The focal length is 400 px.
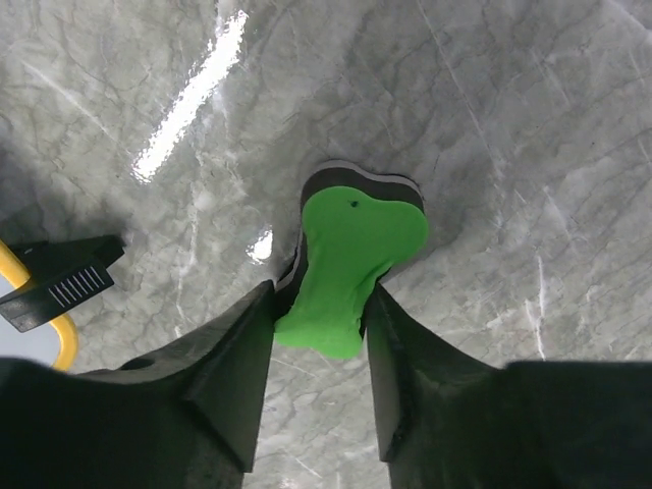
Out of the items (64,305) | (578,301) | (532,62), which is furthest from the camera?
(578,301)

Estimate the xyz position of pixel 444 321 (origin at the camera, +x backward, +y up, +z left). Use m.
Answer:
(-0.164, -0.033, -0.046)

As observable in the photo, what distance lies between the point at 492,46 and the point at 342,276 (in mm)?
76

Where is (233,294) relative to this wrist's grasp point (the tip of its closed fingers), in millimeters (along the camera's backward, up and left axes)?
(-14, -3, 36)

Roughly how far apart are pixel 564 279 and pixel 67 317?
7.25 inches

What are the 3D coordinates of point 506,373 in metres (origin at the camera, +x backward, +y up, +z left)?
(-0.035, -0.011, -0.015)

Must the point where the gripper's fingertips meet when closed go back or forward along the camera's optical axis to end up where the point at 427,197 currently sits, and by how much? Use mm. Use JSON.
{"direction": "back", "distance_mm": 20}

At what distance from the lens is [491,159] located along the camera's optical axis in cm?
12.0

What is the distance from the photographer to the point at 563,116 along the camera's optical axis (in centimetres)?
11.1

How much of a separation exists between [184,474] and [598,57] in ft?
0.43

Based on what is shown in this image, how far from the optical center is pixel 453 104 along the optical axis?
0.11m

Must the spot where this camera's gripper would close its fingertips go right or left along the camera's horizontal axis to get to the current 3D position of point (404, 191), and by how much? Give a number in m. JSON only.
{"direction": "right", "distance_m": 0.026}

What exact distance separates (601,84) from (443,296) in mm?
86

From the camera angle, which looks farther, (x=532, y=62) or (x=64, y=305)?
(x=64, y=305)

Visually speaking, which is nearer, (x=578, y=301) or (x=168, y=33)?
(x=168, y=33)

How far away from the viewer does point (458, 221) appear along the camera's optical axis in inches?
5.30

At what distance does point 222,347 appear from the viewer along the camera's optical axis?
0.09m

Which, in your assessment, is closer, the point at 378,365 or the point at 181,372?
the point at 181,372

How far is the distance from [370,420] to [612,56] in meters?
0.19

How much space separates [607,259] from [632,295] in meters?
0.02

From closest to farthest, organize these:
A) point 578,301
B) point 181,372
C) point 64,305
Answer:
point 181,372 < point 64,305 < point 578,301

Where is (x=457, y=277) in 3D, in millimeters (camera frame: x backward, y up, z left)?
(-150, -13, -46)

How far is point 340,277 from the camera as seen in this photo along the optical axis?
0.13 meters

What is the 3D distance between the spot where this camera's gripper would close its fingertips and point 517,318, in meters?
0.08

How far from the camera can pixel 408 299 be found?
0.16 metres

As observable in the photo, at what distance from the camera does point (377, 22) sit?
100 mm

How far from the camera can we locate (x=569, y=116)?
4.37 inches
